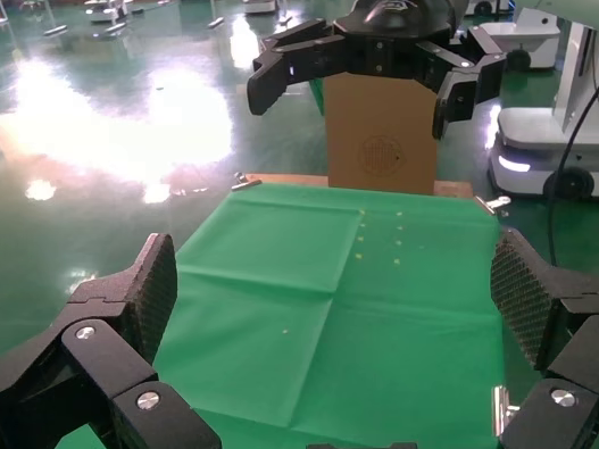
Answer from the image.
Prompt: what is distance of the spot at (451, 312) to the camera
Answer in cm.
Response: ~80.7 cm

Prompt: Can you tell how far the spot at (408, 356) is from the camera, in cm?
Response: ~72.4 cm

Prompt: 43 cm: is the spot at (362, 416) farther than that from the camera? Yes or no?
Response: yes

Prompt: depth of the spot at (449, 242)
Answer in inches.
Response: ~38.2 in

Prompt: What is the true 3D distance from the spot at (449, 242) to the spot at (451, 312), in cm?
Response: ~20.1 cm

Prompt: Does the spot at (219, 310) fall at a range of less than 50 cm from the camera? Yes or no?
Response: no

